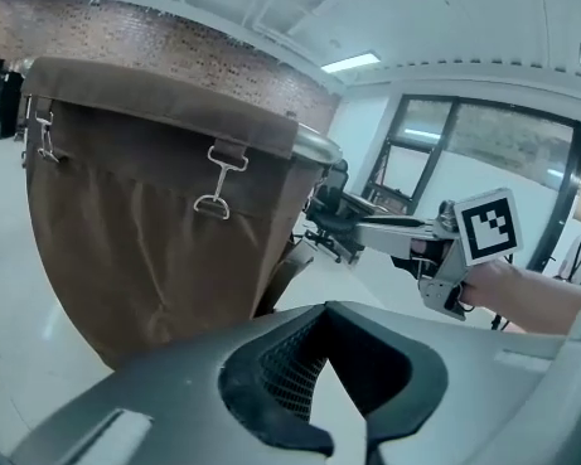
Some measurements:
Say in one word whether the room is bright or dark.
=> Bright
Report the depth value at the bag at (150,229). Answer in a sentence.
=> The depth is 0.18 m.
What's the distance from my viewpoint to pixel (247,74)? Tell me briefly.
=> Roughly 2.66 m.
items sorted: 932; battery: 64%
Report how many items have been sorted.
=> 932 items sorted
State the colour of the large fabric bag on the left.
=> The large fabric bag is brown.
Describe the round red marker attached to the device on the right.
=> It's actually square, black and white.
